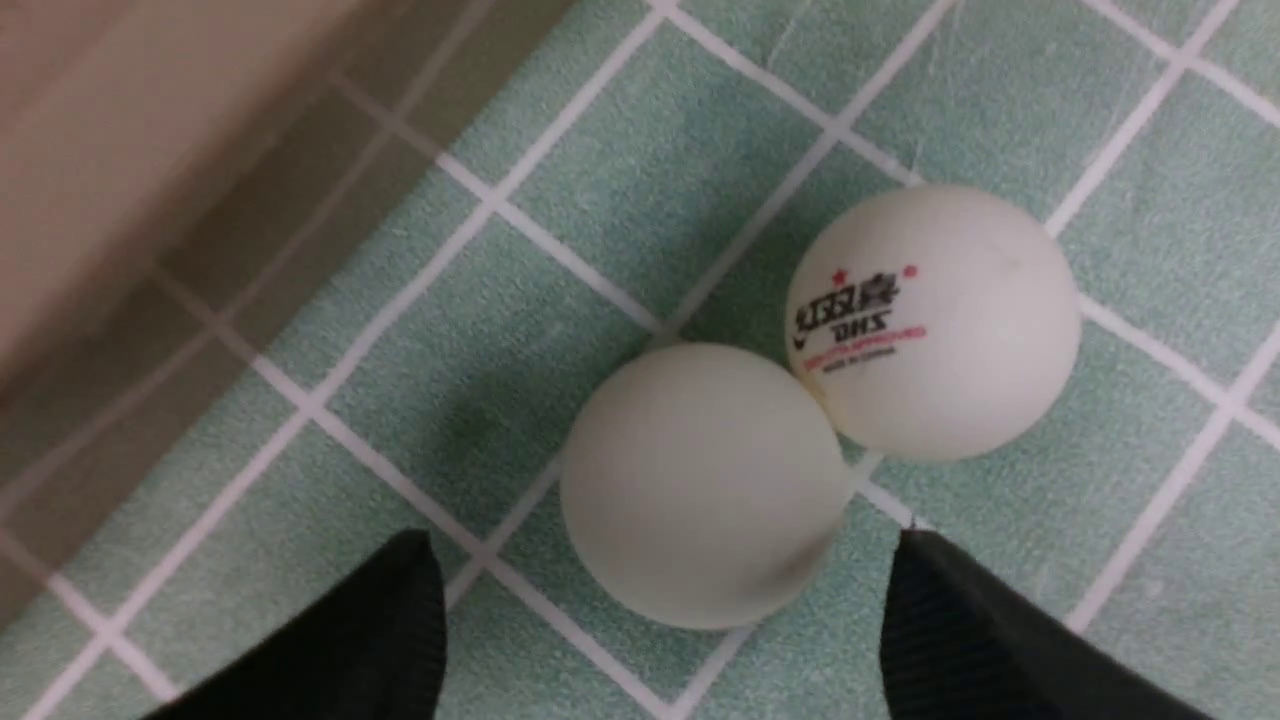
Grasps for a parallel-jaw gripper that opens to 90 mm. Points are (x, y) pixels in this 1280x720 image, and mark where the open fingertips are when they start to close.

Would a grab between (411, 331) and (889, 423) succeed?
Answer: No

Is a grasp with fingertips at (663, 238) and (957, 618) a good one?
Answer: Yes

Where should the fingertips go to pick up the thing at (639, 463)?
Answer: [[691, 275], [916, 585]]

